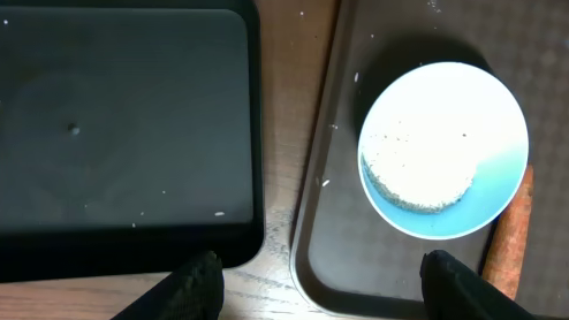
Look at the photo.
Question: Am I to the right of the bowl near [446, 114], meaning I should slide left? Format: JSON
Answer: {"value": false}

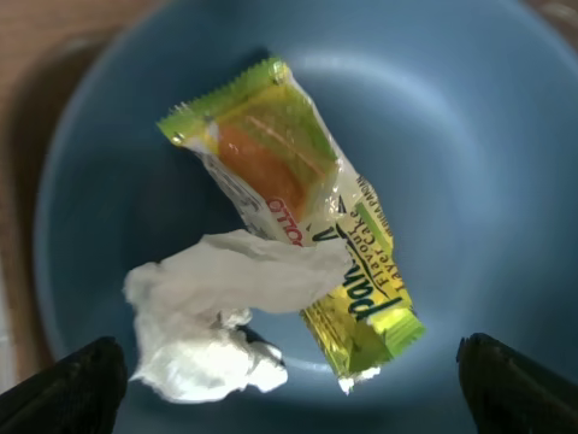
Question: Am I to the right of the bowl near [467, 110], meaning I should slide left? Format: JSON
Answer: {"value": false}

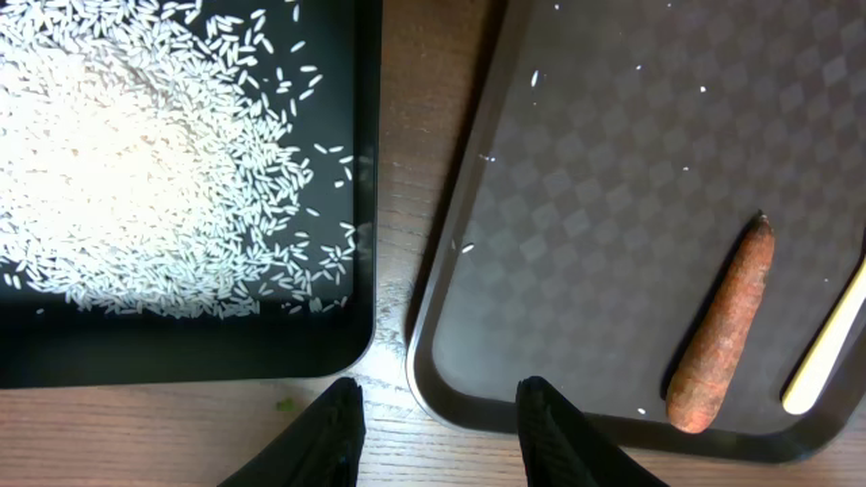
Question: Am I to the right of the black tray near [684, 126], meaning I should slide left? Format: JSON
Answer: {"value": false}

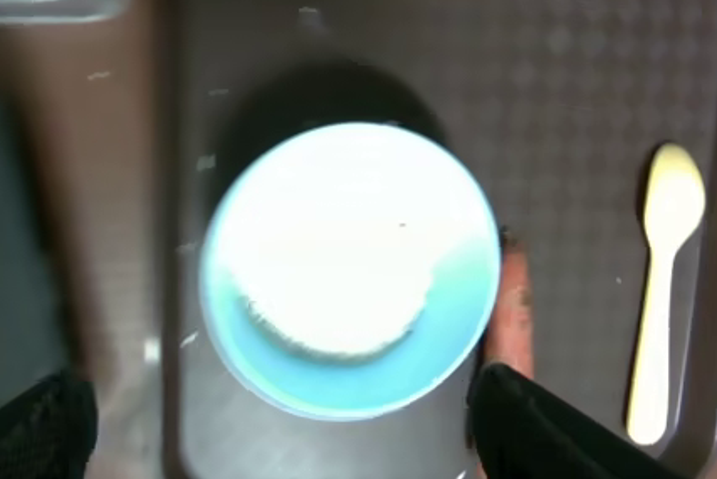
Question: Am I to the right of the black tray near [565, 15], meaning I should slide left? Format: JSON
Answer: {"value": false}

